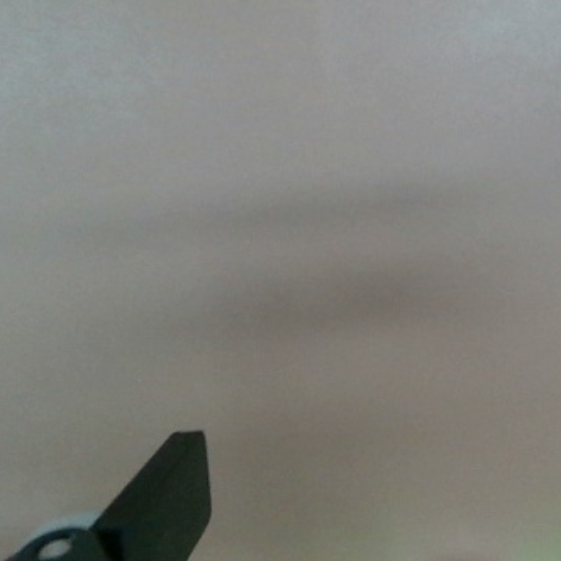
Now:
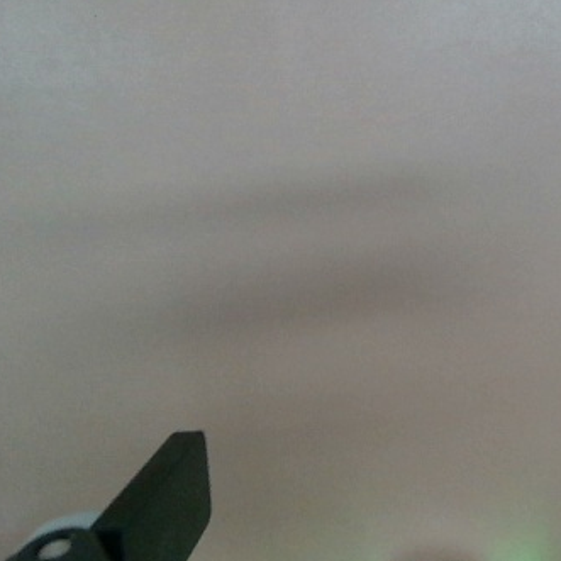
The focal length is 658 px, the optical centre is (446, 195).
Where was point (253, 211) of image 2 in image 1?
[293, 219]
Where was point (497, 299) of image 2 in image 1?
[531, 312]
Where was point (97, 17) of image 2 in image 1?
[148, 29]
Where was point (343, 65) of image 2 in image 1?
[384, 78]
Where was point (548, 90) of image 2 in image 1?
out of view
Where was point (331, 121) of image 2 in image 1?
[371, 132]
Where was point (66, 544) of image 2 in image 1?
on the gripper
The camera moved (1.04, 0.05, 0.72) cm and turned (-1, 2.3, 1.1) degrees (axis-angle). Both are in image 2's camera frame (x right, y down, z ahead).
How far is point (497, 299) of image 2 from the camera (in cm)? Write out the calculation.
Match in image 1: (531, 312)
Lens distortion: small
Corrected for the turn = (531, 312) rotated by (1, -2.3, -1.1) degrees = (506, 298)
Disparity in x = 506 - 497 = 9 px, too small to triangulate
Estimated depth: about 66.0 cm
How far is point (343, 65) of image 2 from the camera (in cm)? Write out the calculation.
Match in image 1: (384, 78)
Lens distortion: small
Corrected for the turn = (384, 78) rotated by (1, -2.3, -1.1) degrees = (355, 67)
Disparity in x = 355 - 343 = 12 px
Pixels from centre = 355 - 446 = -91 px
Depth = (focal length * move right - pixels from centre * move ahead) / disparity = (658 * 1.04 - (-91) * 0.72) / 12 = (684.32 - (-65.52)) / 12 = 749.84 / 12 = 62.5 cm
